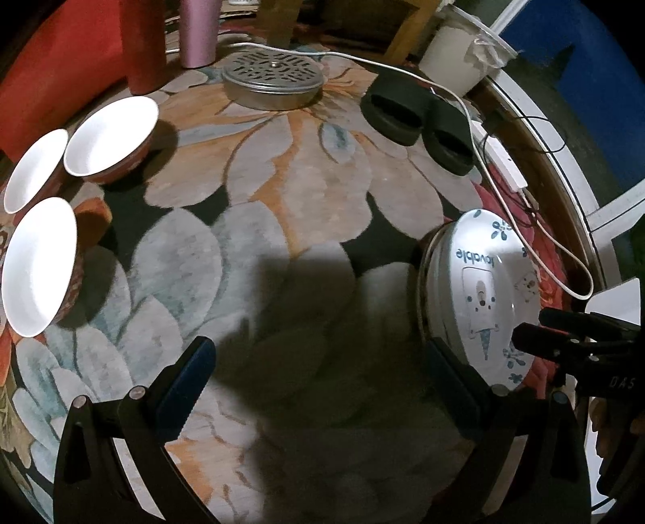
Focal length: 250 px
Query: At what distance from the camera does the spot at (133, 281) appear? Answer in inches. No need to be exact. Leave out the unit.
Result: 6
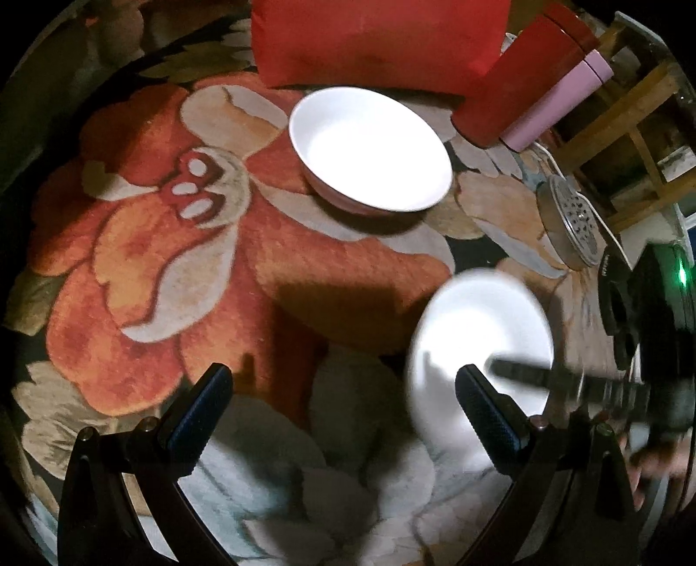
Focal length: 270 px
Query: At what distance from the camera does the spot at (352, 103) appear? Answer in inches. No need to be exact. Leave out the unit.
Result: 6
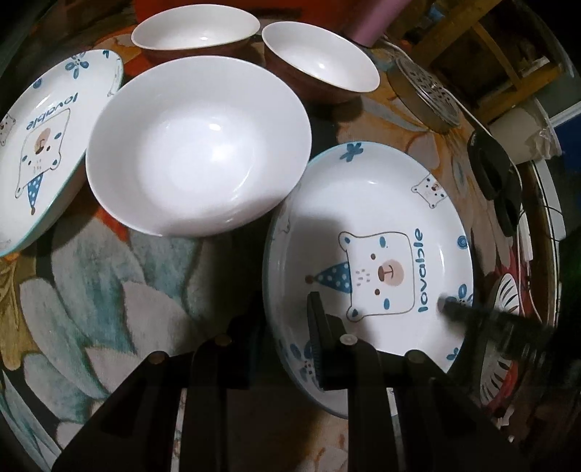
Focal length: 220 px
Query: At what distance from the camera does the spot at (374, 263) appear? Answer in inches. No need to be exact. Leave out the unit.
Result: 6
